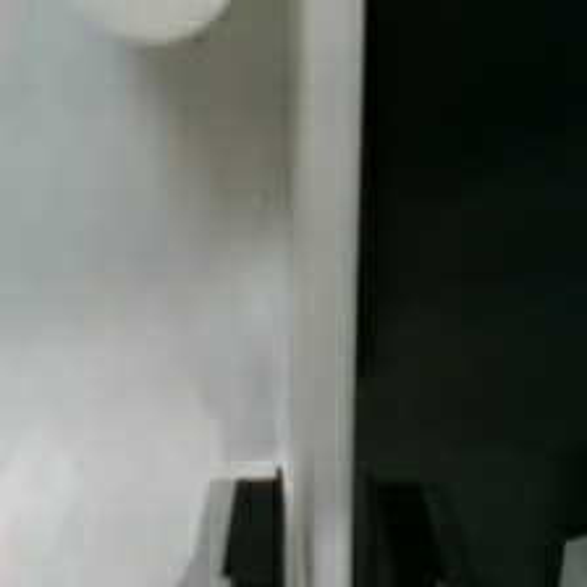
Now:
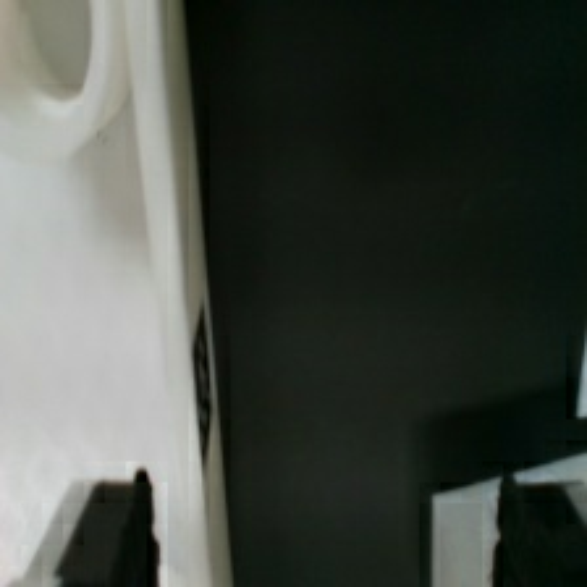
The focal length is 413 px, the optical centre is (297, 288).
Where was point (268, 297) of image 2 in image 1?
[386, 285]
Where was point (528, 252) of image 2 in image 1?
out of view
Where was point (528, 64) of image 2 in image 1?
out of view
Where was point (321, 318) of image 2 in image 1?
[447, 315]
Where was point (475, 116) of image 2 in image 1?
out of view
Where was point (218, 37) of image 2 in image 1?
out of view
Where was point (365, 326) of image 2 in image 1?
[500, 327]
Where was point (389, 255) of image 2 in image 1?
[538, 237]
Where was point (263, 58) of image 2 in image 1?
out of view
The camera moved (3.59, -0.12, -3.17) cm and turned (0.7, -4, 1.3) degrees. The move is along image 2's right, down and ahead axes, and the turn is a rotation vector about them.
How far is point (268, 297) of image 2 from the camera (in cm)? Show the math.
Match in image 1: (386, 285)
Lens distortion: small
With the camera's turn undone = (386, 285) rotated by (-0.7, 4, -1.3) degrees = (417, 288)
Parallax in x = 417 - 268 = 149 px
Pixels from centre = 417 - 297 = 120 px
Depth = (focal length * move right - pixels from centre * move ahead) / parallax = (413 * 3.59 - 120 * (-3.17)) / 149 = (1482.67 - (-380.4)) / 149 = 1863.07 / 149 = 12.5 cm
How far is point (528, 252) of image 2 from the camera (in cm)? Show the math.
Match in image 1: out of view, so can't triangulate
Depth by eye: about 13.1 cm
